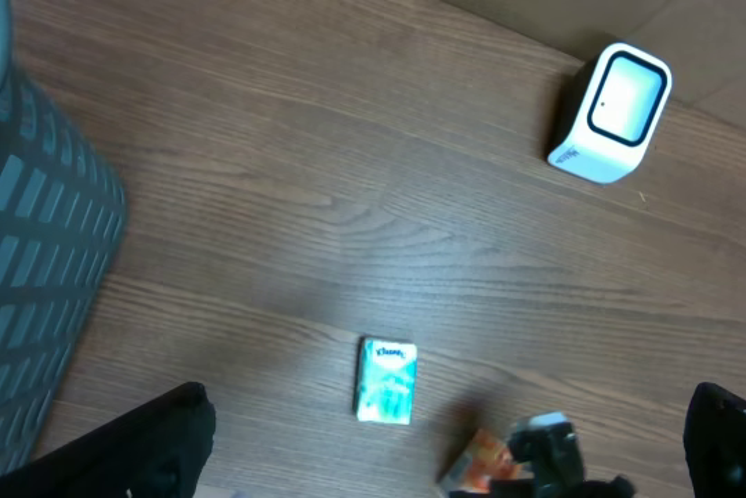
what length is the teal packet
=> Estimated 73 millimeters.
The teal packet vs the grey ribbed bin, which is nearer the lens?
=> The grey ribbed bin is the nearer one.
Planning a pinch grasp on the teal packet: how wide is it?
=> Around 52 millimeters, I'd say.
